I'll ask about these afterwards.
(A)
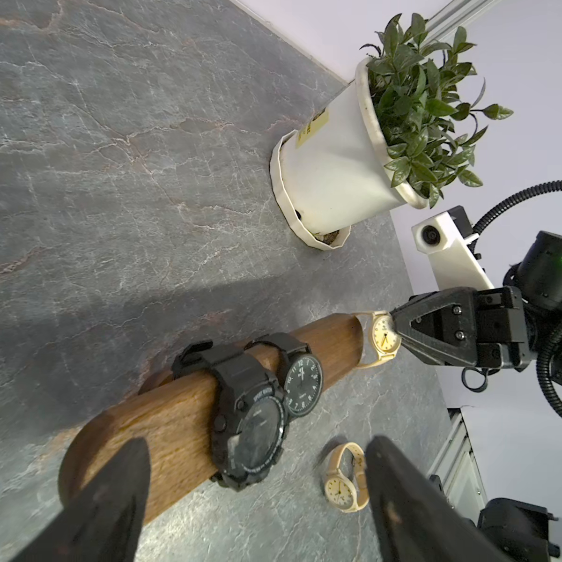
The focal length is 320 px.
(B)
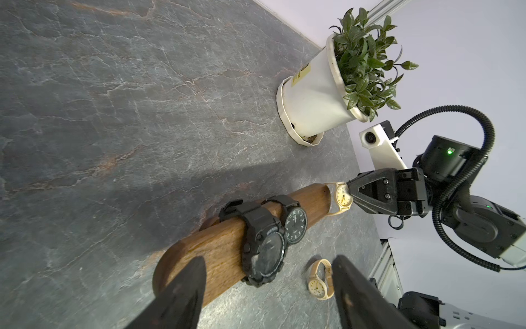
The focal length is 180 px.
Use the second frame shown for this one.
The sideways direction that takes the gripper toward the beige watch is right.
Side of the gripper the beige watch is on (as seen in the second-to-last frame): right
